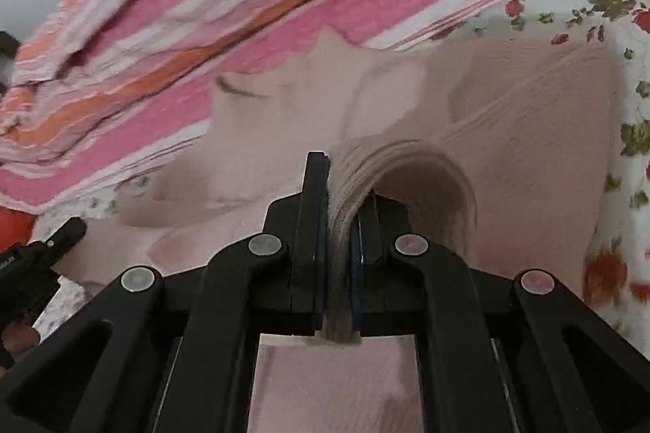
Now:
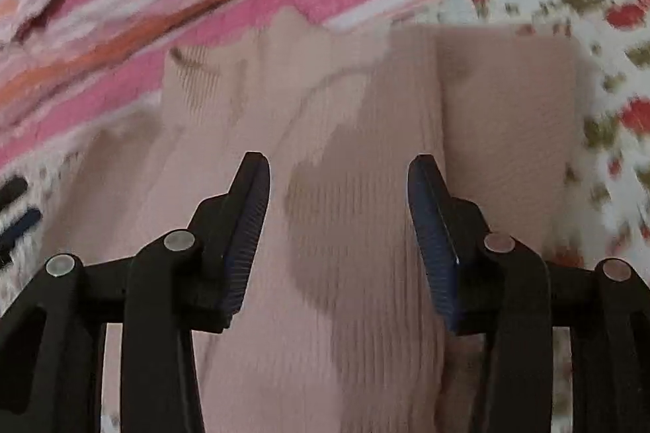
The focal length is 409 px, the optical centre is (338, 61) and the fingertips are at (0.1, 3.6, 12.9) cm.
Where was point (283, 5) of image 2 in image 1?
[322, 28]
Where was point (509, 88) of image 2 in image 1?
[547, 98]
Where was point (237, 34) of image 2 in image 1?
[280, 59]
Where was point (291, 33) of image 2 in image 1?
[333, 55]
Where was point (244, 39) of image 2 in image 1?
[288, 64]
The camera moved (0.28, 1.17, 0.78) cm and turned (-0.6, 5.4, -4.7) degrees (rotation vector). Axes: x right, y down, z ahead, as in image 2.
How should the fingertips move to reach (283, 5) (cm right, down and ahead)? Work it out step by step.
Same point in image 1: (322, 28)
Lens distortion: small
Corrected for the turn = (322, 28) rotated by (0.6, -5.4, 4.7) degrees = (286, 21)
Parallax in y = 21 - 5 = 16 px
Pixels from centre = 21 - 61 = -40 px
Depth = (focal length * move down - pixels from centre * move ahead) / parallax = (409 * 1.17 - (-40) * 0.78) / 16 = (478.53 - (-31.2)) / 16 = 509.73 / 16 = 31.9 cm
Right of the camera = (x - centre x) * depth / focal length = (283 - 338) * 31.9 / 409 = -4.3 cm
Down from the camera = (y - centre y) * depth / focal length = (5 - 61) * 31.9 / 409 = -4.4 cm
Offset = (right, down, depth) - fingertips = (-4.3, -4.4, 31.9) - (0.1, 3.6, 12.9) = (-4.4, -8.0, 19.0) cm
Between the fingers? no
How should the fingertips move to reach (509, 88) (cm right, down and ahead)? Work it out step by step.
Same point in image 1: (547, 98)
Lens distortion: too large to triangulate
Estimated depth ≈ 15.3 cm
Right of the camera ≈ 6.8 cm
Down from the camera ≈ 1.1 cm
Offset = (right, down, depth) - fingertips = (6.8, 1.1, 15.3) - (0.1, 3.6, 12.9) = (6.7, -2.5, 2.4) cm
Between the fingers? no
